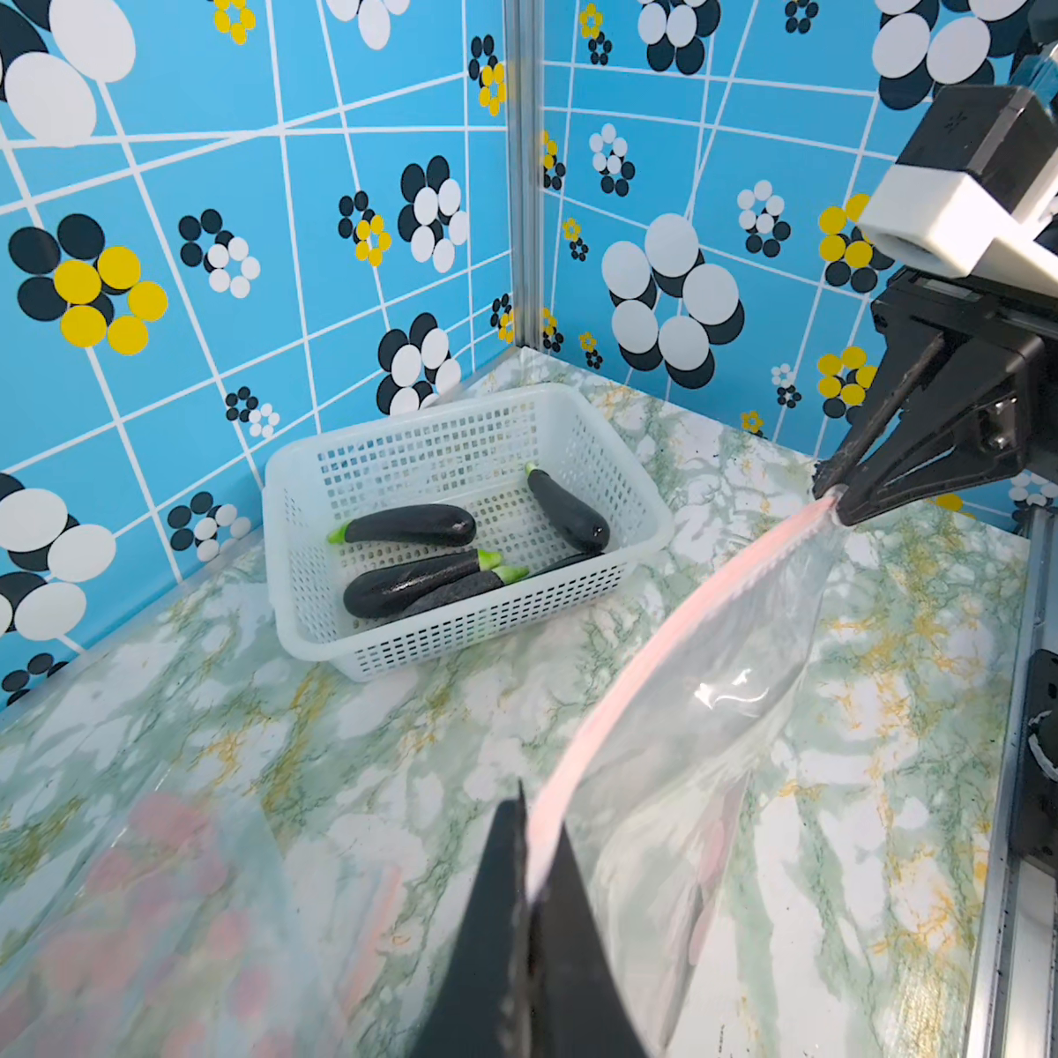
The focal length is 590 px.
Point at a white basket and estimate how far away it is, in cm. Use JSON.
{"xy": [450, 453], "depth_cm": 69.0}
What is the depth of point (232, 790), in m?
0.482
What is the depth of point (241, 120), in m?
0.539
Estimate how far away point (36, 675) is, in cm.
56.5
